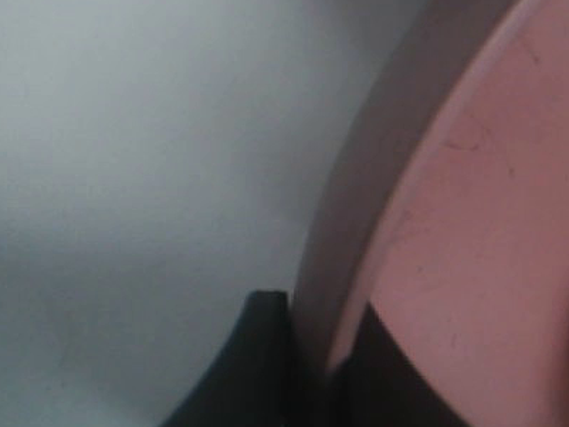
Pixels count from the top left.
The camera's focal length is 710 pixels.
Q1. I want to know how far the spot at pixel [210, 220] is from the camera. No need to be exact.
A1. Approximately 24cm

Q2. distance camera the spot at pixel [124, 33]
No need to be exact.
A2. Approximately 20cm

Q3. The spot at pixel [74, 338] is how far from the camera? No need to be exact.
A3. Approximately 23cm

Q4. Between the spot at pixel [163, 21] and the spot at pixel [78, 406], how much farther out is the latter? No need to be exact.
A4. Approximately 3cm

Q5. Compute the depth of the spot at pixel [337, 143] in camera coordinates. No need to be exact.
A5. Approximately 25cm

Q6. Tell me how far it is between the spot at pixel [74, 338] and the spot at pixel [124, 33]. No need to be exact.
A6. Approximately 10cm

Q7. Report the depth value at the spot at pixel [135, 275]. No need to be exact.
A7. Approximately 23cm

